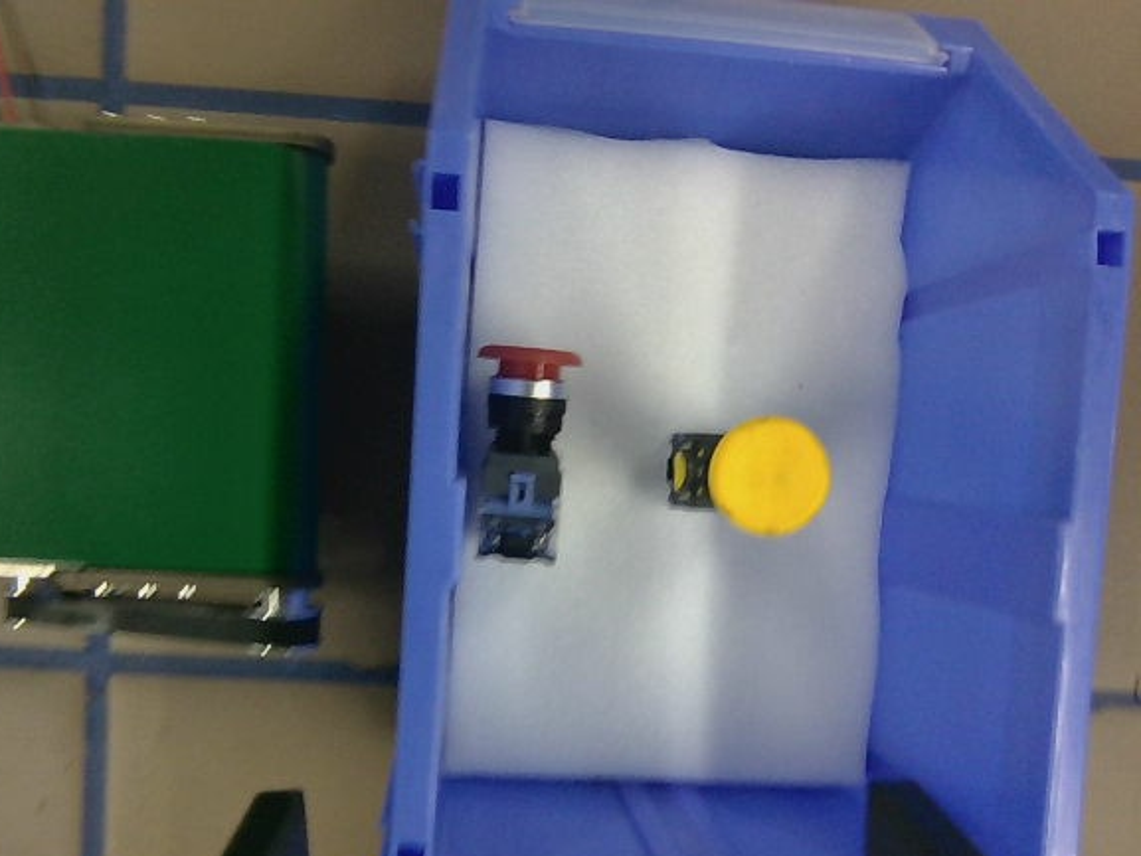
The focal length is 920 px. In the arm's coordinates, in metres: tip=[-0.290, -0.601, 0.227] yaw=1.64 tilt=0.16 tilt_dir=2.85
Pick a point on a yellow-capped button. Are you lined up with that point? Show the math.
Yellow-capped button: at (766, 477)
Where the gripper would land: (515, 641)
Error right in the image ≈ 0.076 m
Error up in the image ≈ 0.060 m
Image right, in the arm's axes = (cos(yaw), sin(yaw)) = (cos(1.64), sin(1.64)) = (-0.069, 0.998)
Image up, in the arm's axes = (-sin(yaw), cos(yaw)) = (-0.998, -0.069)
Move = error right · image right + error up · image up = 0.076 · (-0.069, 0.998) + 0.060 · (-0.998, -0.069) = (-0.065, 0.072) m
Goal = tip + move = (-0.290, -0.601) + (-0.065, 0.072) = (-0.355, -0.529) m
Length of the move = √((-0.065)² + 0.072²) = 0.097 m
Lined up (within 0.02 m)? 0.097 ≥ 0.02, so no
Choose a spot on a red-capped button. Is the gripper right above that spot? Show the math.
Red-capped button: at (526, 443)
Where the gripper would land: (515, 641)
Error right in the image ≈ 0.003 m
Error up in the image ≈ 0.075 m
Image right, in the arm's axes = (cos(yaw), sin(yaw)) = (cos(1.64), sin(1.64)) = (-0.069, 0.998)
Image up, in the arm's axes = (-sin(yaw), cos(yaw)) = (-0.998, -0.069)
Move = error right · image right + error up · image up = 0.003 · (-0.069, 0.998) + 0.075 · (-0.998, -0.069) = (-0.075, -0.002) m
Goal = tip + move = (-0.290, -0.601) + (-0.075, -0.002) = (-0.365, -0.603) m
Length of the move = √((-0.075)² + (-0.002)²) = 0.075 m
Lined up (within 0.02 m)? 0.075 ≥ 0.02, so no
